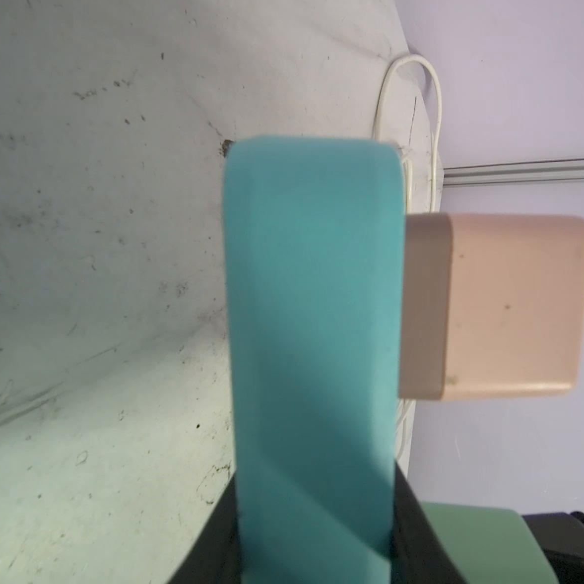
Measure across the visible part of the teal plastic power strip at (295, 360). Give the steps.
True size ≈ 2.9 cm
Endpoints: (231, 360), (398, 360)
Apparent size = 398 - 231 = 167 px
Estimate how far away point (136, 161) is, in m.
0.138
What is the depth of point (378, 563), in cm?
6.7
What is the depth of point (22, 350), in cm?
11.0
